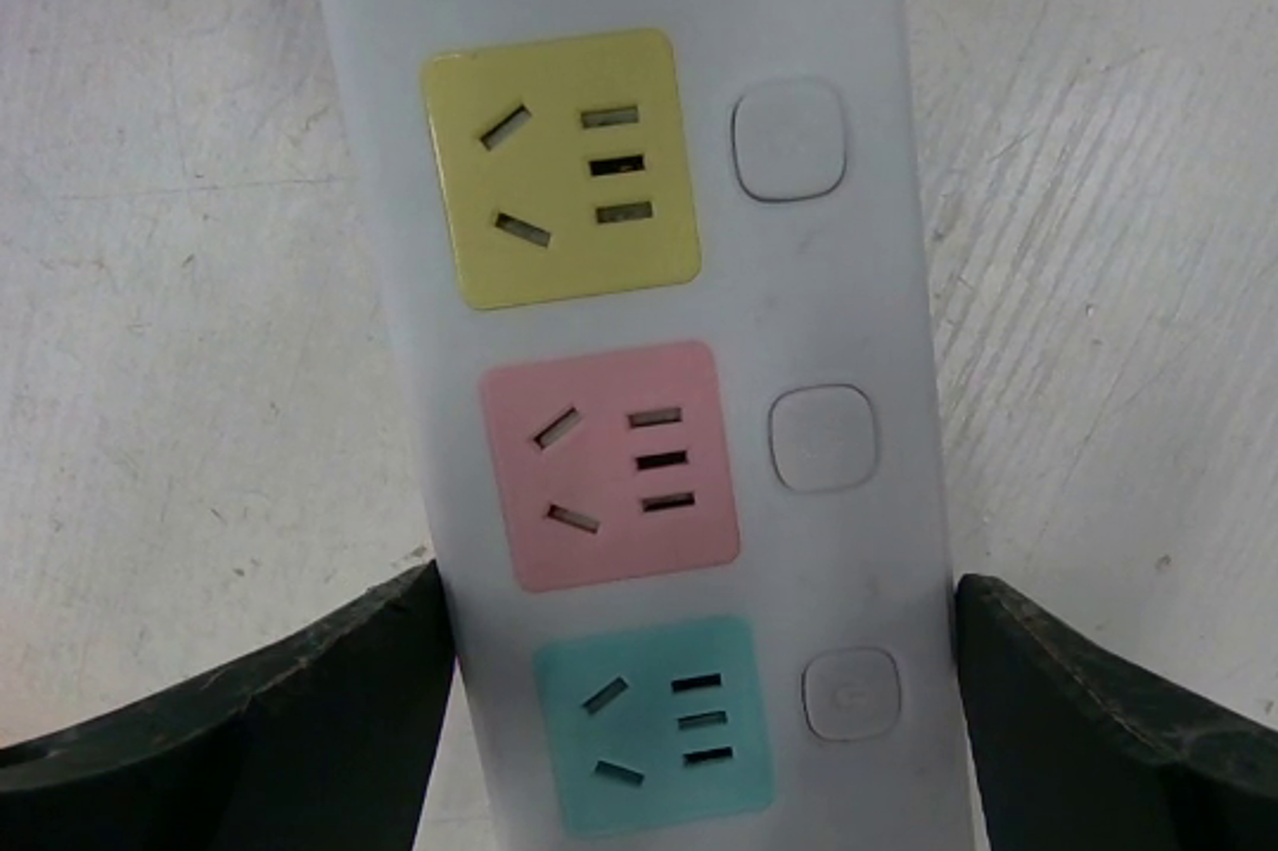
What is the Euclidean distance between the teal socket at column 650, row 709 and the yellow plug at column 556, row 133 in cm?
Answer: 8.4
How wide is the teal socket at column 650, row 709 from the gripper's point of view in cm?
Answer: 3.3
What width must the gripper clear to close on the yellow plug in cm?
Answer: 3.3
